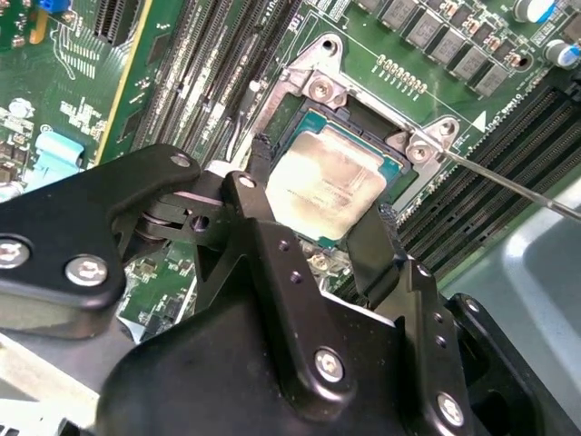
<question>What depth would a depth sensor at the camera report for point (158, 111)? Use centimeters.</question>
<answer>13.9</answer>
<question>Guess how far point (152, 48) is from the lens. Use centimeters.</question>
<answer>11.0</answer>
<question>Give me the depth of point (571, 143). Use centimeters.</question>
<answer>13.9</answer>
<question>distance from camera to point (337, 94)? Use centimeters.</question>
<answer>13.1</answer>
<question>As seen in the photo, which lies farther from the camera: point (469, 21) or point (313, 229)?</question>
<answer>point (313, 229)</answer>
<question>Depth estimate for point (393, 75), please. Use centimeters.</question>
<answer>13.1</answer>
